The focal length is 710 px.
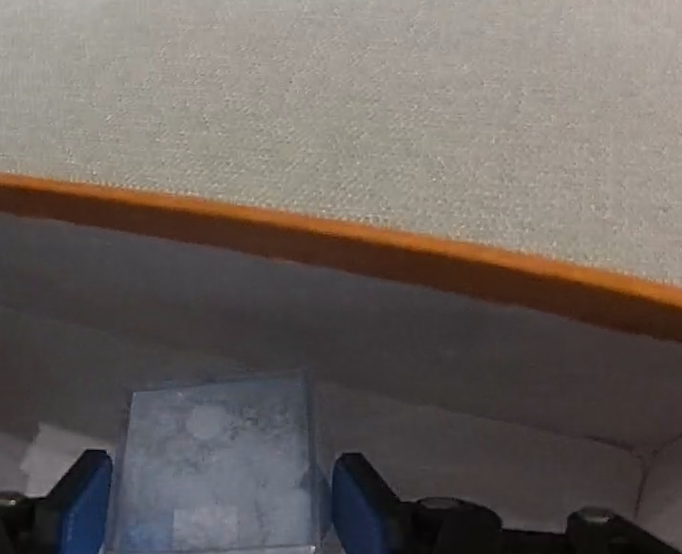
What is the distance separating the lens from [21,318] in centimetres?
23.1

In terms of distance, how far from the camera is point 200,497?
0.123 m

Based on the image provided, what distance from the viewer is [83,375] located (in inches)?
8.69

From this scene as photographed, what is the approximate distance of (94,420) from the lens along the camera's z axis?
21.4cm

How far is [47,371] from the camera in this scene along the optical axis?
22.4 centimetres

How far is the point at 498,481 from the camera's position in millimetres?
184

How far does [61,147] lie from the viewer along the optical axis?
293 mm

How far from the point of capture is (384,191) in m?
0.257

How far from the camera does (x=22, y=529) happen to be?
0.088 metres
